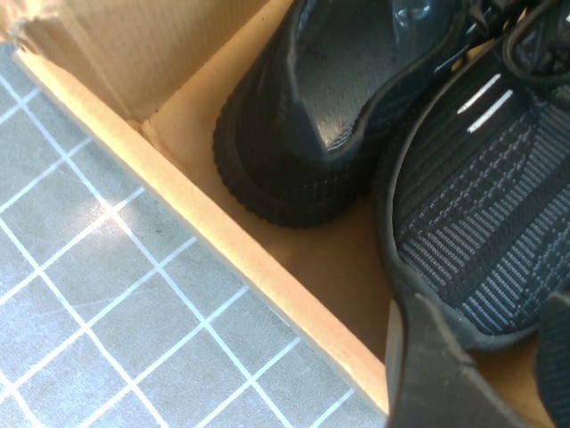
The camera is separated from the spot at <122, 50> by 23.3 centimetres.
Between the spot at <185, 46> and the spot at <549, 388>, the more distant from the lens is the spot at <185, 46>.
The spot at <149, 235> lies at roughly 30.1 centimetres from the camera.
The spot at <281, 335> has a depth from the camera of 29.6 centimetres.
The camera is separated from the spot at <173, 278> by 29.8 centimetres.
The vector from the spot at <149, 235> to the spot at <122, 50> has a length of 10.6 centimetres.
The camera sees the spot at <28, 45> at a depth of 18.3 centimetres.
In the real scene, the spot at <185, 46> and the spot at <281, 335> are separated by 16.0 centimetres, point to point.
